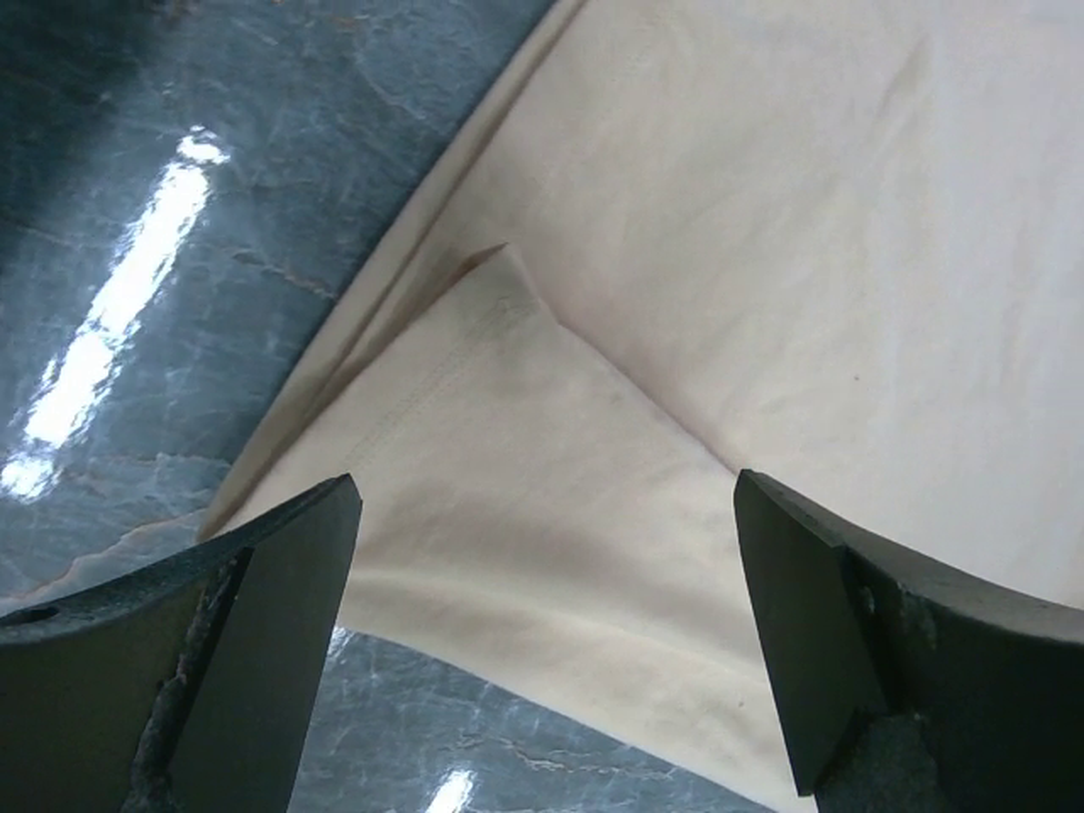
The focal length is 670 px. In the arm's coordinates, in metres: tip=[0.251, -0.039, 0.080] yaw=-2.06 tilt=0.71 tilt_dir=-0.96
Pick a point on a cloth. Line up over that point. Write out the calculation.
Cloth: at (796, 210)
Spot straight below the gripper: (467, 414)
Offset right in the image ≈ 0.121 m
Offset up in the image ≈ 0.063 m
Image right, in the arm's axes = (cos(yaw), sin(yaw)) = (cos(-2.06), sin(-2.06)) = (-0.470, -0.883)
Image up, in the arm's axes = (-sin(yaw), cos(yaw)) = (0.883, -0.470)
Move = offset right × image right + offset up × image up = 0.121 × (-0.470, -0.883) + 0.063 × (0.883, -0.470) = (-0.001, -0.136) m
Goal = tip + move = (0.251, -0.039) + (-0.001, -0.136) = (0.250, -0.175) m
Distance to move = √((-0.001)² + (-0.136)²) = 0.136 m
Lined up already (within 0.02 m)? 0.136 ≥ 0.02, so no
